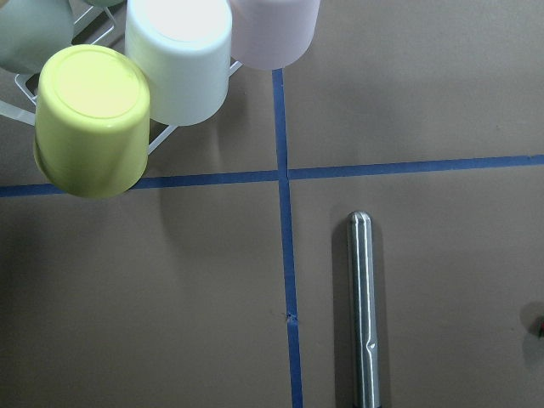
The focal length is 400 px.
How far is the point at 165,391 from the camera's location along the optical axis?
364mm

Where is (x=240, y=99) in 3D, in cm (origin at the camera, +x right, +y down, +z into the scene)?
(-2.9, -10.0, 36.9)

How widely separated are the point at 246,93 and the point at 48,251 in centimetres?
23.4

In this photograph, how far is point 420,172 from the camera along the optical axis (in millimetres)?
371

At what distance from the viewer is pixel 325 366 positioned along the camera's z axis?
0.367 meters

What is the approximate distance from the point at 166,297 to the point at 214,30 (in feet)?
0.796

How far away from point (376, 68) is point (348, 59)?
2.7cm

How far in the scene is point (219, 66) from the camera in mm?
242

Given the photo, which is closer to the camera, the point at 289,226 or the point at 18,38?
the point at 18,38

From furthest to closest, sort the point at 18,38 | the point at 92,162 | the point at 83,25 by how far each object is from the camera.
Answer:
1. the point at 83,25
2. the point at 18,38
3. the point at 92,162

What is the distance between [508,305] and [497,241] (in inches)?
2.39

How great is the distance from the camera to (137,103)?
22.5cm

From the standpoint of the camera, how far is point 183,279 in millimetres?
365

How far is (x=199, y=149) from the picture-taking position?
0.368 meters

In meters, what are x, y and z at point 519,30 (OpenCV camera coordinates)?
(0.236, -0.168, 0.375)

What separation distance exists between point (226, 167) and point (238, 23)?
0.147 metres

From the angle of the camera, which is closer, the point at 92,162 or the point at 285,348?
the point at 92,162

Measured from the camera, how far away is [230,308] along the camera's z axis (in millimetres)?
366

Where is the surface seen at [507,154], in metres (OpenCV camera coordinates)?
(0.222, -0.049, 0.373)

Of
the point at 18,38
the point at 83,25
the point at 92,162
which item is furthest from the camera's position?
the point at 83,25

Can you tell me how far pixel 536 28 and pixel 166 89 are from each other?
35.8 centimetres

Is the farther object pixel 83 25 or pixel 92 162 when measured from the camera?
pixel 83 25

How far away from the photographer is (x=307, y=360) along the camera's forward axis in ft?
1.202
